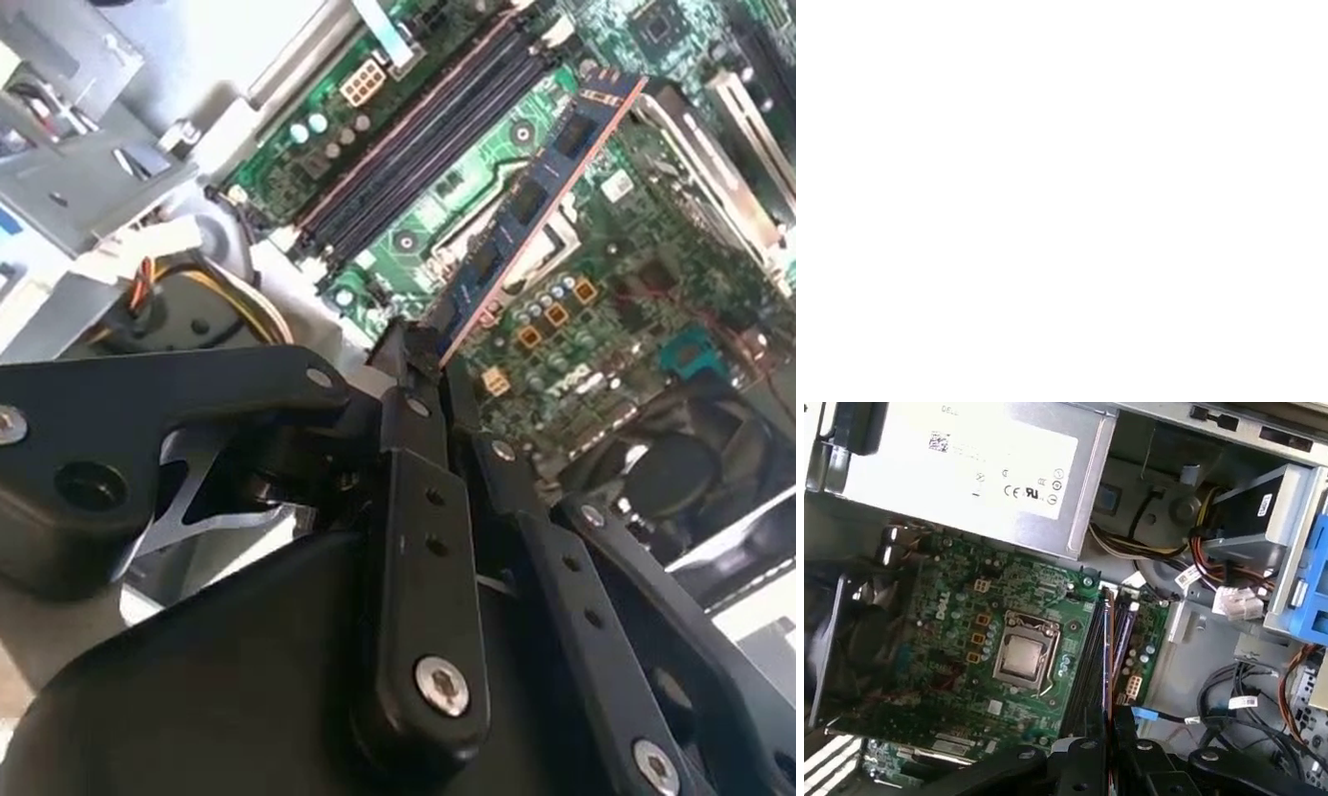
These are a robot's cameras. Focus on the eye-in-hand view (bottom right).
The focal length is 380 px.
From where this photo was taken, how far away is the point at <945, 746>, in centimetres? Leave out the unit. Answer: 29.8
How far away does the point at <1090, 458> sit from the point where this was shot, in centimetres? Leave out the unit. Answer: 19.6
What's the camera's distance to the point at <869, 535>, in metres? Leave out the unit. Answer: 0.265
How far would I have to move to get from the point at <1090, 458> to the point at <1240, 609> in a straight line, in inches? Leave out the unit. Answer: 4.9
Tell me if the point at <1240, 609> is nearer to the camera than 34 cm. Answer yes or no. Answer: Yes.
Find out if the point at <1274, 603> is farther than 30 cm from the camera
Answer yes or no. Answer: No.
